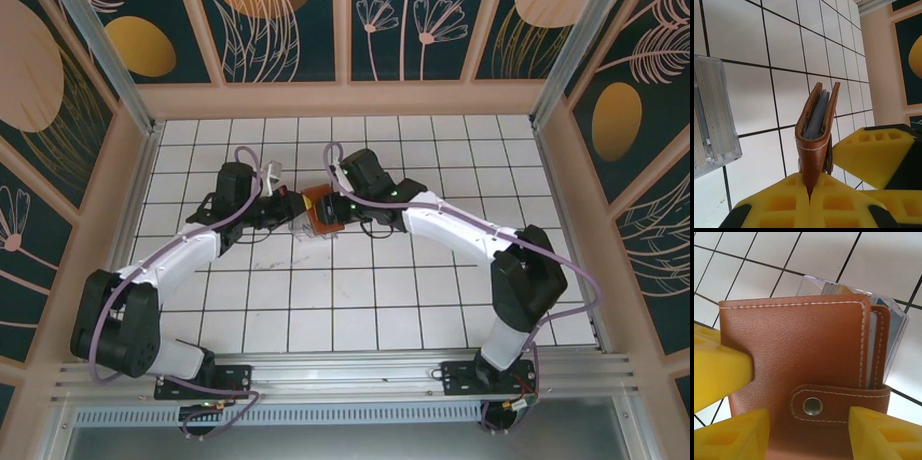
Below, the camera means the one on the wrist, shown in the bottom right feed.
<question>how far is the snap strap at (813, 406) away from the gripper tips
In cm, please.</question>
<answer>about 0.6 centimeters</answer>
